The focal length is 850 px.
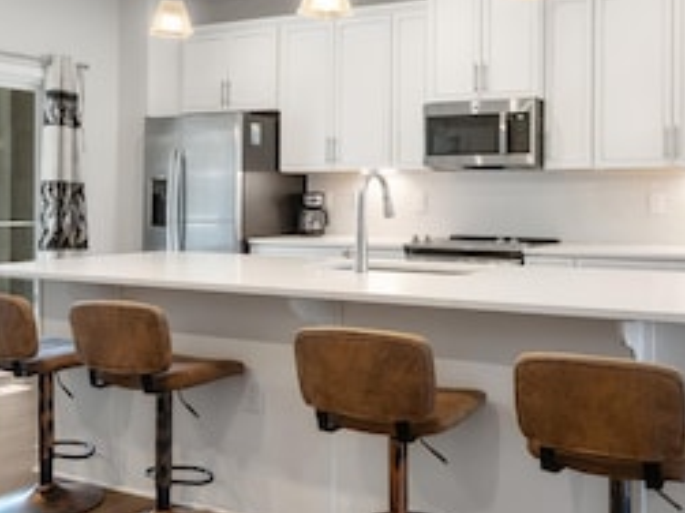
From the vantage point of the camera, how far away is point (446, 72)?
17.5 feet

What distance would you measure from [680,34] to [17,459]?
405cm

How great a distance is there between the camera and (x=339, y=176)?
20.9 ft

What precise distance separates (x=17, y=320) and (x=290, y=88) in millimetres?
3177

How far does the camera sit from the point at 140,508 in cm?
361

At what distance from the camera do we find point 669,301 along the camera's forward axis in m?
2.37

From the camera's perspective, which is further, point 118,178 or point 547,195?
point 118,178

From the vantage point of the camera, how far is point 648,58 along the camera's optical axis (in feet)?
15.3

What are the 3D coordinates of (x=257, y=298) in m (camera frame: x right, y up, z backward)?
(-0.31, -0.15, -3.35)

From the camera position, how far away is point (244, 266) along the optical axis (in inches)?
142

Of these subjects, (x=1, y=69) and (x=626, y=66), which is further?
(x=1, y=69)

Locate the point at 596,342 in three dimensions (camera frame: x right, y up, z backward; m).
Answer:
(0.79, -0.26, -2.59)

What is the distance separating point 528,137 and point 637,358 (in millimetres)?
2765

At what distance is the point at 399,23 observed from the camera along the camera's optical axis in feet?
18.3

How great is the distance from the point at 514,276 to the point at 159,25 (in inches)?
74.2

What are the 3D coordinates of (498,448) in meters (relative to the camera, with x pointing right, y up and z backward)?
(0.52, -0.63, -2.82)

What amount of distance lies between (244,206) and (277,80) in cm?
96

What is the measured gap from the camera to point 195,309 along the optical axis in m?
3.53

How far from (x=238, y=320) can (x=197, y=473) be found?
66cm

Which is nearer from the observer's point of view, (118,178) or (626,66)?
(626,66)

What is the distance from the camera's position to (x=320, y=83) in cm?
593
